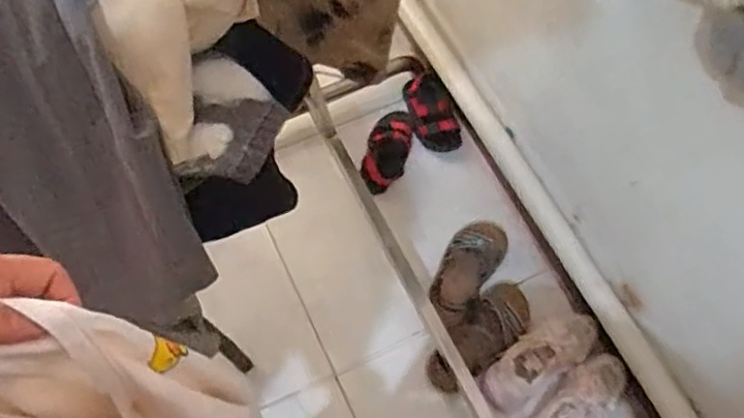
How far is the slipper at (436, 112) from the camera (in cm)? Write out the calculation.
Opposite edges: (421, 72), (447, 152)
True span parallel to the image plane ≈ 18.7 cm
Span in pixels = √((447 − 421)² + (152 − 72)²) = 84 px
Focal length ≈ 660 px
Depth = focal length × true span / span in pixels = 660 × 18.7 / 84 = 146.9 cm
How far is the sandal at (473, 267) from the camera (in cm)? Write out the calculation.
Opposite edges: (496, 223), (436, 312)
True span parallel to the image plane ≈ 21.4 cm
Span in pixels = √((496 − 436)² + (312 − 223)²) = 107 px
Depth = focal length × true span / span in pixels = 660 × 21.4 / 107 = 132.0 cm
